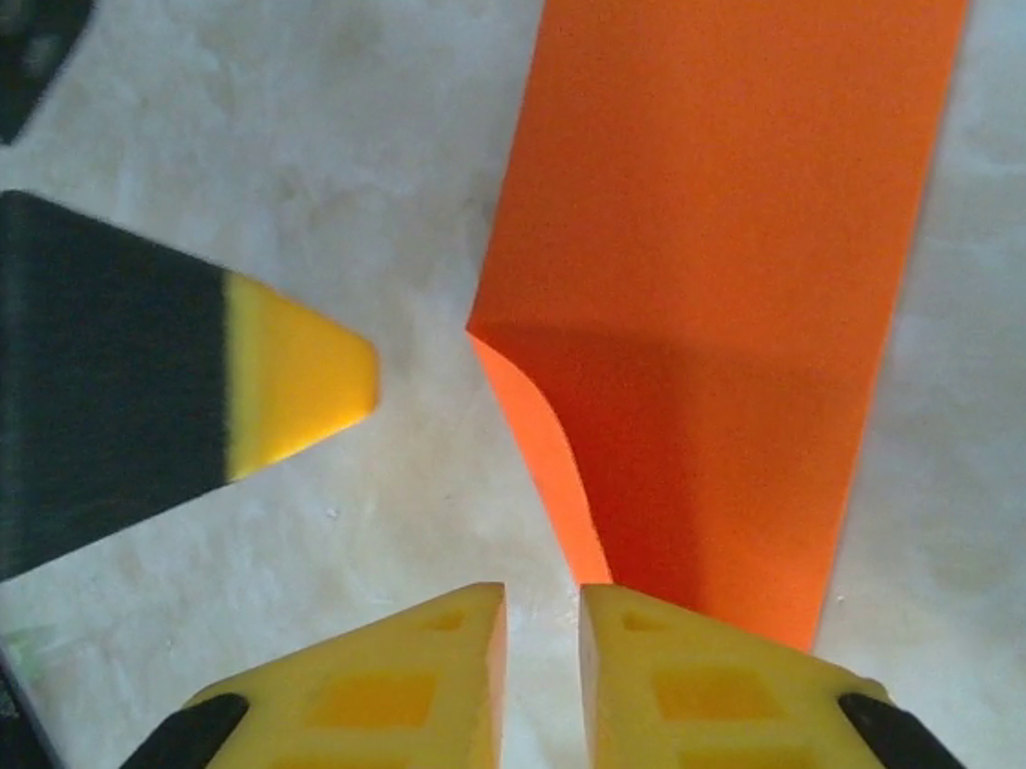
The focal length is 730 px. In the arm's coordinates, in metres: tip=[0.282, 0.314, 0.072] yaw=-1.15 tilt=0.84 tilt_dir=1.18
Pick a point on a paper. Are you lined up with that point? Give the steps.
Paper: at (736, 87)
Where the gripper would land if lowered straight down: (734, 556)
Error right in the image ≈ 0.005 m
Error up in the image ≈ 0.096 m
Image right, in the arm's axes = (cos(yaw), sin(yaw)) = (cos(-1.15), sin(-1.15)) = (0.408, -0.913)
Image up, in the arm's axes = (-sin(yaw), cos(yaw)) = (0.913, 0.408)
Move = error right × image right + error up × image up = 0.005 × (0.408, -0.913) + 0.096 × (0.913, 0.408) = (0.090, 0.035) m
New position = tip + move = (0.282, 0.314) + (0.090, 0.035) = (0.372, 0.349) m
Distance to move = √(0.090² + 0.035²) = 0.097 m
Lined up (within 0.02 m)? 0.097 ≥ 0.02, so no
